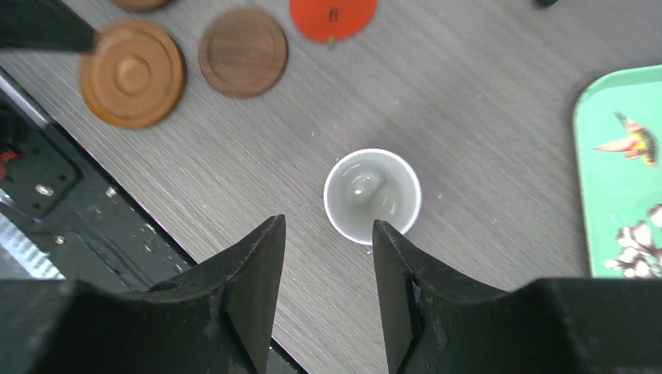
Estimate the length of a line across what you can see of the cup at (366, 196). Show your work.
Actual size ≈ 6.9 cm
Edge pixels: (325, 211), (417, 178)
Size in the image = √((417 - 325)² + (211 - 178)²) = 98 px
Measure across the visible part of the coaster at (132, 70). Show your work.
Actual size ≈ 10.7 cm
Edge pixels: (101, 118), (164, 33)
Size in the image = √((164 - 101)² + (118 - 33)²) = 106 px
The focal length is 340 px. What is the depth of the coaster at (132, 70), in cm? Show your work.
Distance from the camera = focal length × actual size / size in the image = 340 × 10.7 / 106 = 34.3 cm
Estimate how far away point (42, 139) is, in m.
0.34
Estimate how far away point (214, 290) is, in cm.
6.9
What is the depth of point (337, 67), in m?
0.33
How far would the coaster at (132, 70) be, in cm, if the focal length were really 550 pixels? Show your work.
Distance from the camera = focal length × actual size / size in the image = 550 × 10.7 / 106 = 55.5 cm
